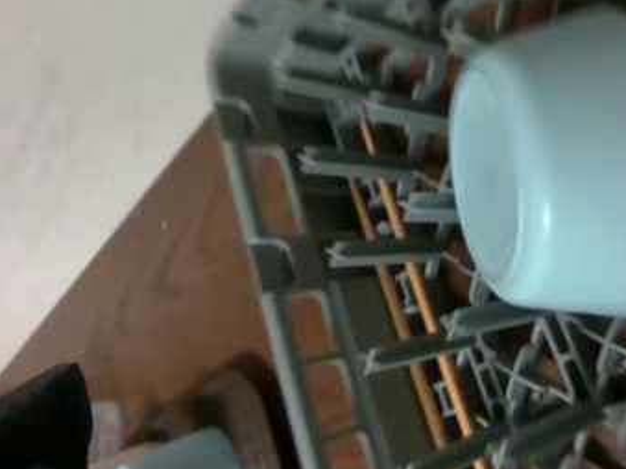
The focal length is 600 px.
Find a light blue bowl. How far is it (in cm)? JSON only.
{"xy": [575, 181], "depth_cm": 18.3}
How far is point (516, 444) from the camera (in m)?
0.277
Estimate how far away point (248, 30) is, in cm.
36.3
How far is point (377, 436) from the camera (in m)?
0.317
